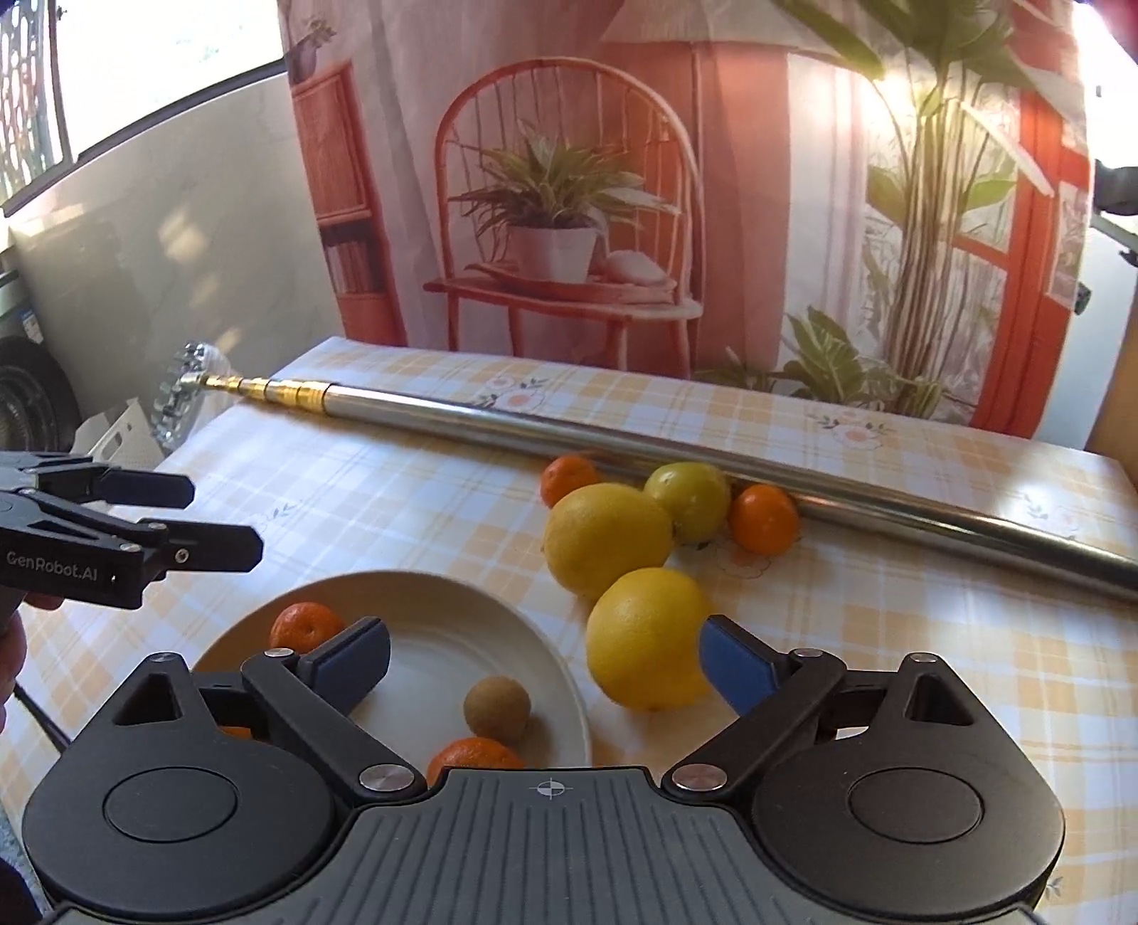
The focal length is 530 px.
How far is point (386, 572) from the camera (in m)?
0.251
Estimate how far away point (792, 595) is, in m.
0.248
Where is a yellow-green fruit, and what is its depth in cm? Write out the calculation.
Pixel: (606, 531)
Opposite edges: (547, 565), (659, 505)
Size in the image = √((659 − 547)² + (565 − 505)²) = 127 px
Actual size ≈ 5.9 cm
Depth = focal length × actual size / size in the image = 530 × 5.9 / 127 = 24.6 cm
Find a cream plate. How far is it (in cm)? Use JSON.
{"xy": [452, 634], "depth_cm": 24.1}
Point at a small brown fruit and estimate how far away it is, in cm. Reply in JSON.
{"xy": [496, 708], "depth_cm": 19.6}
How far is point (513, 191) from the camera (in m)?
0.666
